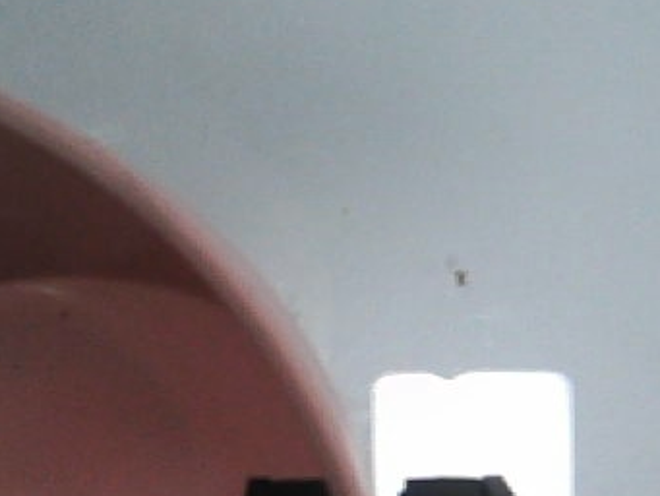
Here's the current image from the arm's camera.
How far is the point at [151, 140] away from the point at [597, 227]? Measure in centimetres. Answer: 10.5 cm
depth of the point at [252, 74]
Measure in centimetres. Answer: The depth is 21.9 cm.
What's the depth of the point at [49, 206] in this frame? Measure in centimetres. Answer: That's 17.1 cm.
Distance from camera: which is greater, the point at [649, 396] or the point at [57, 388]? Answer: The point at [649, 396] is further away.
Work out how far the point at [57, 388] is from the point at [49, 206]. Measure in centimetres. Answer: 3.2 cm or so.
